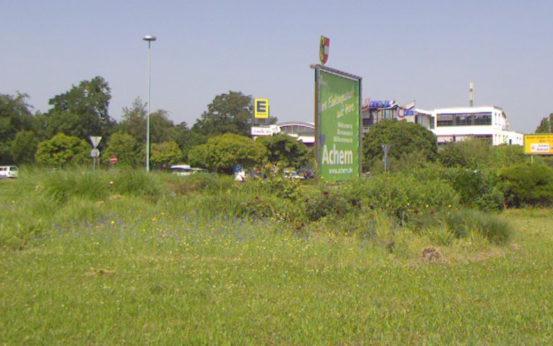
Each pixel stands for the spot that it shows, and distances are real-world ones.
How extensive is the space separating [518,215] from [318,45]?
568 centimetres

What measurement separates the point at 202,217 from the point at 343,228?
2.04 meters

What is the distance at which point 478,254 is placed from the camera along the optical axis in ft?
23.7

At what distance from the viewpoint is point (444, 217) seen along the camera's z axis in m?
9.27

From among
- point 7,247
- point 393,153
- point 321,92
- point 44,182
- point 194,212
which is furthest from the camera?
point 393,153

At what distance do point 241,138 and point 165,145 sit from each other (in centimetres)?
2626

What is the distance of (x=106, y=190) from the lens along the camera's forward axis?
33.7 ft

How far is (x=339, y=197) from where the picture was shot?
32.5 ft

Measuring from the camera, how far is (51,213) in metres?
8.31

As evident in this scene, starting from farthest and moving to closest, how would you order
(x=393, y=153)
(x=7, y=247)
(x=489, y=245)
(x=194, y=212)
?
(x=393, y=153)
(x=194, y=212)
(x=489, y=245)
(x=7, y=247)

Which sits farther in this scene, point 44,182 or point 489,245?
point 44,182

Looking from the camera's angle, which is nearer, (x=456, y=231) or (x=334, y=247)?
(x=334, y=247)

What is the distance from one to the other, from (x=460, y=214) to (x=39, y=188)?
6683 millimetres

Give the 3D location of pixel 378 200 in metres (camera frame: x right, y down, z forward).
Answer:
(1.63, 0.42, 9.91)

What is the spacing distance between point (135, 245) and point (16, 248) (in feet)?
4.11

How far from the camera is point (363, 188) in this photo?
10363mm

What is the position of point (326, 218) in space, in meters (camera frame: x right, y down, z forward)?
(0.78, 0.66, 9.59)

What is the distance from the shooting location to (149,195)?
34.0ft

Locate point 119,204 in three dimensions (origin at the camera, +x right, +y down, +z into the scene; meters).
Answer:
(-2.31, 0.44, 9.46)

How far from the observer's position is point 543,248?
8.02 metres

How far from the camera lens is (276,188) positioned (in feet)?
35.8

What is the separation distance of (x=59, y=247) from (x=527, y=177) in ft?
41.3

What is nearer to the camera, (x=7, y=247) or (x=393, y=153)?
(x=7, y=247)
